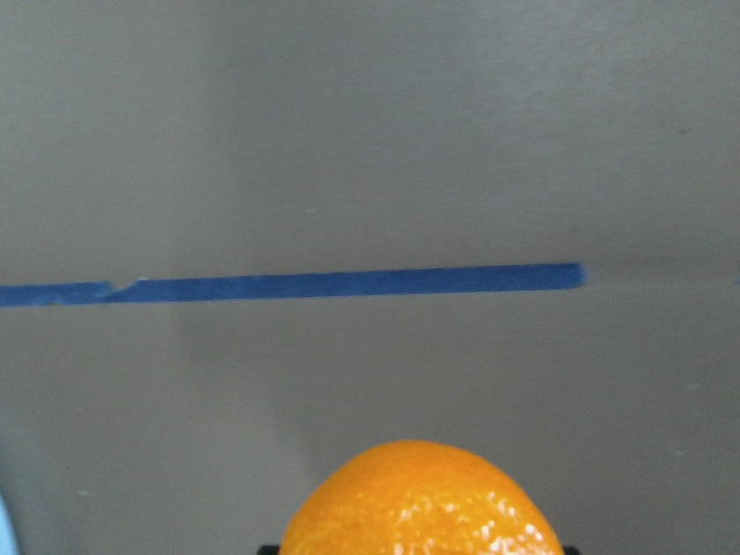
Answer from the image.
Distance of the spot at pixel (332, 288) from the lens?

206 millimetres

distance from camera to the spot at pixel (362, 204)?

208 millimetres

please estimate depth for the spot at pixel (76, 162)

223 millimetres

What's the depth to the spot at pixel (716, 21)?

194 millimetres

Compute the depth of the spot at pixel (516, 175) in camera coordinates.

201 millimetres

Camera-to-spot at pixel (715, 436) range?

187 millimetres

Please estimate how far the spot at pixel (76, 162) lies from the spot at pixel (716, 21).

256 millimetres

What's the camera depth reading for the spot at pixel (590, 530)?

189 millimetres

